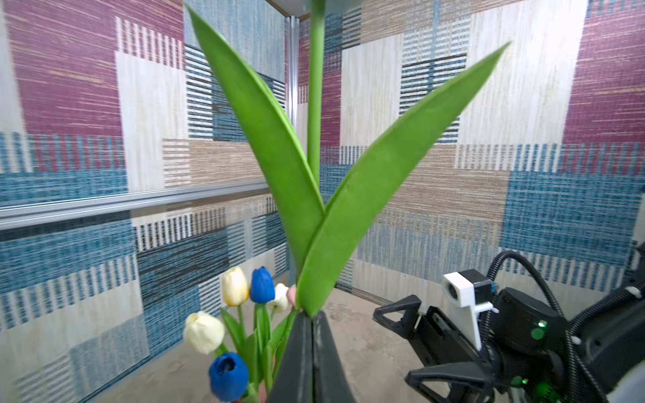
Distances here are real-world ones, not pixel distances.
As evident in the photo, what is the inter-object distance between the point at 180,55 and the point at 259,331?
60.2 centimetres

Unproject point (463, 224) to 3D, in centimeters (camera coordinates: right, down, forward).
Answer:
(44.1, 7.9, 64.7)

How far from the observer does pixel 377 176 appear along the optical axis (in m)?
0.076

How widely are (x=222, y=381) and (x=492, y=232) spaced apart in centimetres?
70.7

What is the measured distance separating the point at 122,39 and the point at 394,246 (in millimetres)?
872

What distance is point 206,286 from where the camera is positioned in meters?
0.704

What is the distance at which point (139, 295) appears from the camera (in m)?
0.552

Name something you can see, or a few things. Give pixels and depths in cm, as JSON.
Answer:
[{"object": "leaves", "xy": [278, 157], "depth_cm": 7.6}]

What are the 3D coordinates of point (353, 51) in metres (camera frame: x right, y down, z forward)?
(0.146, -0.446, 0.749)

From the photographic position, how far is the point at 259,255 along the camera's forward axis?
2.874ft

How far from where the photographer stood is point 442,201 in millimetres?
668

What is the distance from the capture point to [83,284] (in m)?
0.466

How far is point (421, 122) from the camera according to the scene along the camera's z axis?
0.235 ft

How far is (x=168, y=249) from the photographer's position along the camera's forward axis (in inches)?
23.61

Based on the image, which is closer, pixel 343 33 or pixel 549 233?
pixel 549 233

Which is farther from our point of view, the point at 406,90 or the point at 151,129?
the point at 406,90

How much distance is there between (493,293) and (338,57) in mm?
761

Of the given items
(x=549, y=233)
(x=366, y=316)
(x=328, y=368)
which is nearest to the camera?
(x=328, y=368)
